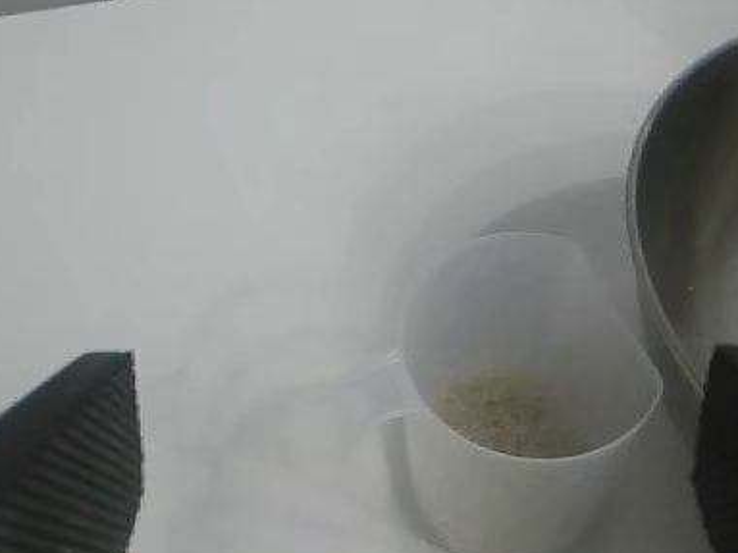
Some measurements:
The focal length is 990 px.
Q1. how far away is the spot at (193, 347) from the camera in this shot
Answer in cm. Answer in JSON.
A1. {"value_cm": 34.6}

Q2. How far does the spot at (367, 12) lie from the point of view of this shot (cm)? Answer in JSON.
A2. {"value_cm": 46.2}

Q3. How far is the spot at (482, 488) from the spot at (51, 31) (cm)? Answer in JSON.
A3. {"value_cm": 31.2}

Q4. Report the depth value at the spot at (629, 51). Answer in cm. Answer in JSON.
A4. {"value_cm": 44.4}

